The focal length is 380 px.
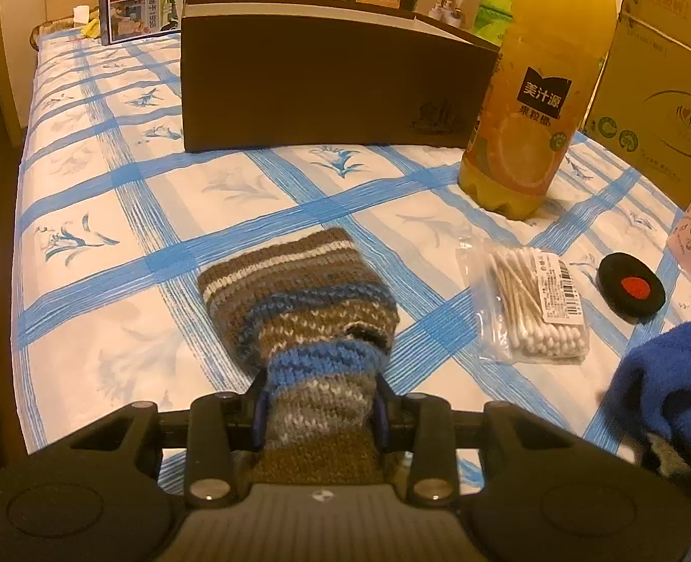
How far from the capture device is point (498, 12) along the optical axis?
21.85 inches

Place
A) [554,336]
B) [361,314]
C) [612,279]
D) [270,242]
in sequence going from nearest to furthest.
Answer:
[361,314], [554,336], [270,242], [612,279]

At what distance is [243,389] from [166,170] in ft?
0.651

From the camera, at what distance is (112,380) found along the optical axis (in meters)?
0.148

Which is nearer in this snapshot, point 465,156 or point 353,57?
point 353,57

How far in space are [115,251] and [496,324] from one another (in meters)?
0.235

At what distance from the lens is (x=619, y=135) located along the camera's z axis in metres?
0.536

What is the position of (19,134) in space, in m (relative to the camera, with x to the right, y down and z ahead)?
(-1.435, -0.667, 1.137)

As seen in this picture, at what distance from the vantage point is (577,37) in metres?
0.201

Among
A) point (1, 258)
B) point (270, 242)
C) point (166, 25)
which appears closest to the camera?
point (270, 242)

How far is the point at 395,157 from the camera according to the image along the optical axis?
0.343 m

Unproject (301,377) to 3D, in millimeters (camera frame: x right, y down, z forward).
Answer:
(-13, 30, 114)

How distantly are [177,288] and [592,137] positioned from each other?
2.443ft

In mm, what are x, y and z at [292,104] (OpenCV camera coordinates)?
(-42, -147, 292)

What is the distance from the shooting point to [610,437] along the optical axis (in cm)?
17.0

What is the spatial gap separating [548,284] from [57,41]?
4.014ft

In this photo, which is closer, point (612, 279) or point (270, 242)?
point (270, 242)

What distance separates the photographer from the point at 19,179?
261mm

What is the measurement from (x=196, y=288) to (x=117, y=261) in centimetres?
5.6

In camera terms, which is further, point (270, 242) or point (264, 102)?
point (264, 102)

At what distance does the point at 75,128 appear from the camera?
31.0cm

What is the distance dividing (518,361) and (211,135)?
0.282 metres

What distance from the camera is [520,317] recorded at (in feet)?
0.680
